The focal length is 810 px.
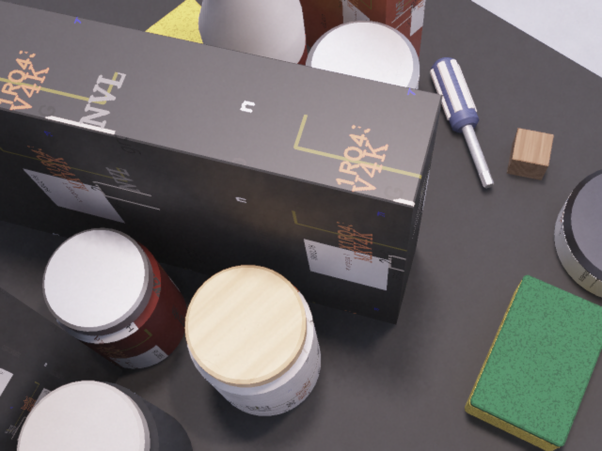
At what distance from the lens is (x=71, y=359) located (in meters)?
0.456

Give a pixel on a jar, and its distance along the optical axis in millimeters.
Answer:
(115, 298), 449 millimeters

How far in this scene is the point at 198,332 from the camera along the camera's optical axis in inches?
16.97

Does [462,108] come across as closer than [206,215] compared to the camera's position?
No

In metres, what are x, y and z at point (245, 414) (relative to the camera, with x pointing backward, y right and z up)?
(-0.521, -0.036, -0.121)

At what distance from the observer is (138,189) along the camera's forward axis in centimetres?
42.6

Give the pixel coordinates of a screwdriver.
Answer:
[460,110]

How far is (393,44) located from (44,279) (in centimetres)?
23.9

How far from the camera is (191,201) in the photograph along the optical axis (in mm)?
420

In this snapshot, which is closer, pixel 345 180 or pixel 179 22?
pixel 345 180

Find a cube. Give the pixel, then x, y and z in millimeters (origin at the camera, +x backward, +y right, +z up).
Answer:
(530, 153), at (-545, 153, 48)

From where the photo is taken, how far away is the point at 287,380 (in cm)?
43.8

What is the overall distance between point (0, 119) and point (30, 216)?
0.169 meters

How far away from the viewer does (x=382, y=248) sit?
402mm

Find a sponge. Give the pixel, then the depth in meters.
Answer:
(539,365), 0.484 meters

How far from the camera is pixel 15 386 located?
1.334 ft

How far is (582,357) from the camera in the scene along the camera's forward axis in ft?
1.587

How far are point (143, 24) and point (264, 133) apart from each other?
1.036 feet

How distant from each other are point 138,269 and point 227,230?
55mm

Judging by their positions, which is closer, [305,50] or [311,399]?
[305,50]

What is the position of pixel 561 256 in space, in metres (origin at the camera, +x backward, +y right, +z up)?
(-0.533, 0.170, -0.021)
